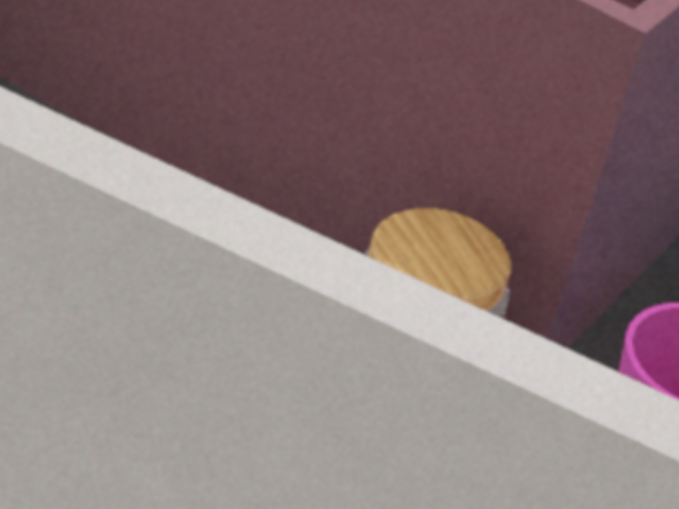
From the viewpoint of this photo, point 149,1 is 1.10 m away.
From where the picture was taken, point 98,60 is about 1.14 m away.
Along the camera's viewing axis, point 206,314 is 0.53 m out.
